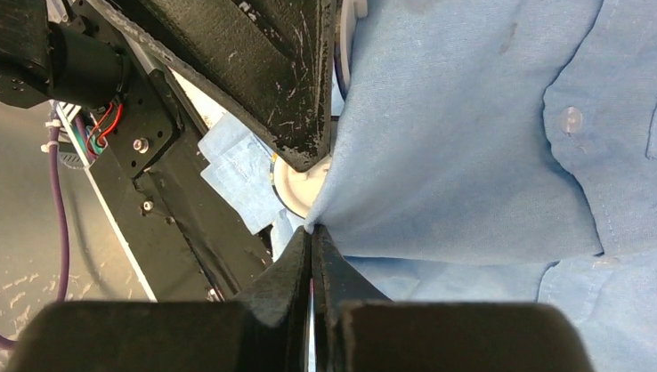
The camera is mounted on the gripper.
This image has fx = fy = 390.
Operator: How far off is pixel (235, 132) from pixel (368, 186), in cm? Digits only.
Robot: 17.5
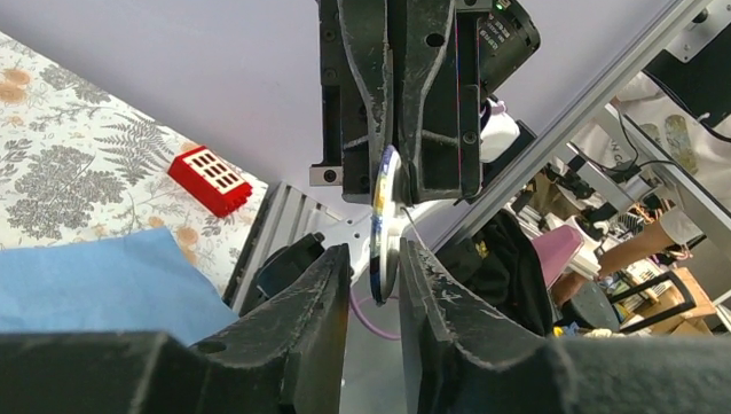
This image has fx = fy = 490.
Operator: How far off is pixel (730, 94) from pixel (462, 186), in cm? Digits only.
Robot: 70.4
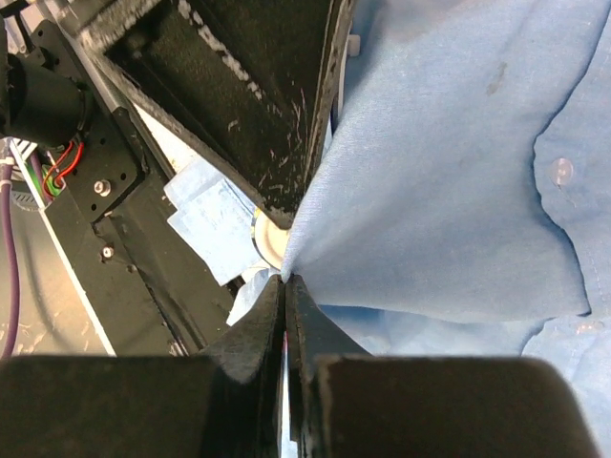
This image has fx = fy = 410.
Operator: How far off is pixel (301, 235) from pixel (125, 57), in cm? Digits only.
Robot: 7.0
